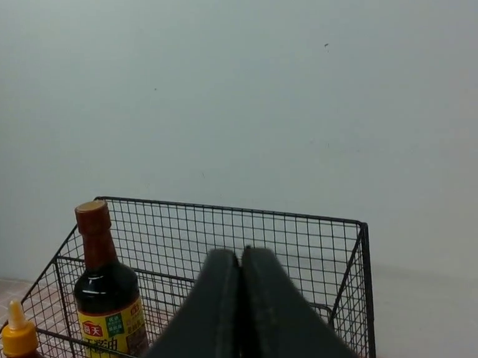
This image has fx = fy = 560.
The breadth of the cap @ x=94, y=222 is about 3.2 cm.
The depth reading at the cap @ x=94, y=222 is 55.4 cm.
